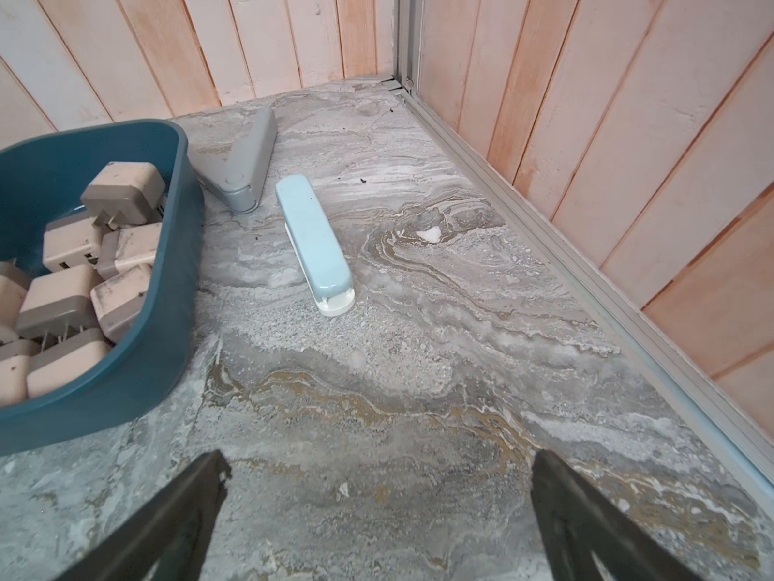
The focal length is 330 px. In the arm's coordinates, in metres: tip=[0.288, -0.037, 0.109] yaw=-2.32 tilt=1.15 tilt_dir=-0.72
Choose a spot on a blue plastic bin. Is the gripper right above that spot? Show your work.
Blue plastic bin: pixel (25, 186)
Where the gripper would land: (396, 516)
Error right in the picture ≈ -0.311 m
Error up in the picture ≈ 0.214 m
Picture right, in the arm's axes = (cos(yaw), sin(yaw)) = (cos(-2.32), sin(-2.32)) = (-0.681, -0.732)
Picture up, in the arm's axes = (-sin(yaw), cos(yaw)) = (0.732, -0.681)
Move = error right · picture right + error up · picture up = -0.311 · (-0.681, -0.732) + 0.214 · (0.732, -0.681) = (0.368, 0.082) m
Goal = tip + move = (0.288, -0.037) + (0.368, 0.082) = (0.656, 0.045) m
Length of the move = √(0.368² + 0.082²) = 0.377 m
Lined up (within 0.02 m)? 0.377 ≥ 0.02, so no
